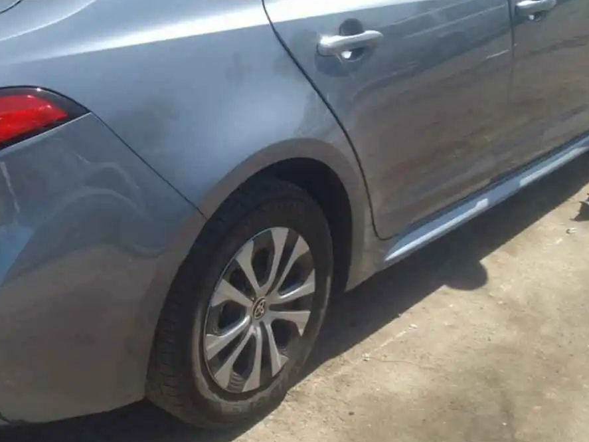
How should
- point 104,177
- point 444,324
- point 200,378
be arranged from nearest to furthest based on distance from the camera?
point 104,177, point 200,378, point 444,324

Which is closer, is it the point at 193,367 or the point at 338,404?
the point at 193,367

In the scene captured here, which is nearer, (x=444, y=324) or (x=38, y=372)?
(x=38, y=372)

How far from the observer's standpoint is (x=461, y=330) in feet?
12.5

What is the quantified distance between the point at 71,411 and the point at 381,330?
1429 millimetres

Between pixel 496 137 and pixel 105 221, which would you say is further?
pixel 496 137

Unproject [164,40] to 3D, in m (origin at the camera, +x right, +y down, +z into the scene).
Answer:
(-0.32, -0.44, 2.61)

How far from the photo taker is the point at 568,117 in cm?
440

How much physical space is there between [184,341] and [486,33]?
161 centimetres

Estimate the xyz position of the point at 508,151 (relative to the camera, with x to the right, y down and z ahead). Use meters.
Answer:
(0.78, -0.26, 4.04)

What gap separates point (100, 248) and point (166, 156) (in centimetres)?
28

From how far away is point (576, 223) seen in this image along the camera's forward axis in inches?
185

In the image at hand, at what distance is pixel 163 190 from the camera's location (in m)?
2.57

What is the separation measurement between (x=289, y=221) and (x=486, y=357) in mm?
1007

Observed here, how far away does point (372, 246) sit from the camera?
3.45m

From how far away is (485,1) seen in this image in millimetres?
3699

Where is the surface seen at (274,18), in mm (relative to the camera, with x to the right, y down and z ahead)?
(-54, -547, 2905)

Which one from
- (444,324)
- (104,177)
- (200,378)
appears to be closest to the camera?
(104,177)

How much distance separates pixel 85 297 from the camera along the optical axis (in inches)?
97.7

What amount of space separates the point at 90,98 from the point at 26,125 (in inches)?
6.9

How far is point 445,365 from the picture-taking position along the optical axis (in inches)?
142

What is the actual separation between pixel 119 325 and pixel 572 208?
9.15ft

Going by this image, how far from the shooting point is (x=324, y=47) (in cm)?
301
